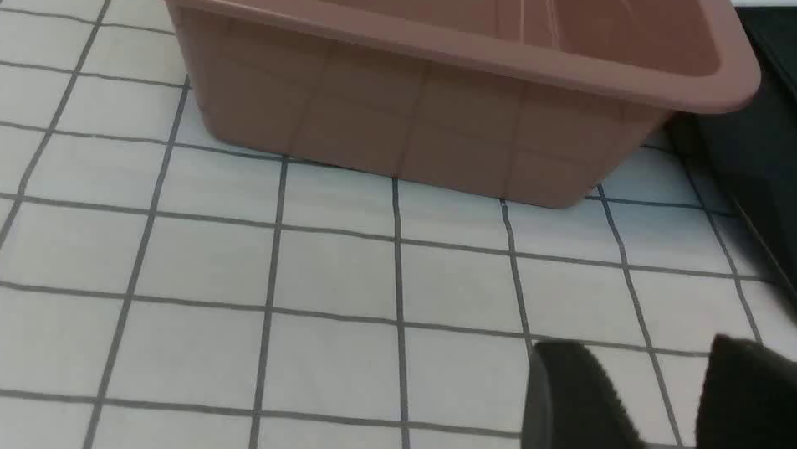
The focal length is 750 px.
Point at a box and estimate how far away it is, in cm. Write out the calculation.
Location: (418, 116)
Edges: (182, 53), (753, 53)
Span in pixels = 753 - 182 = 571 px
Physical span ~ 20.4 cm
Depth = focal length * physical span / span in pixels = 750 * 20.4 / 571 = 26.8 cm
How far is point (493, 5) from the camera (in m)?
0.44
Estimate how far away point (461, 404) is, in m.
0.25
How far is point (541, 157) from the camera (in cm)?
29.4
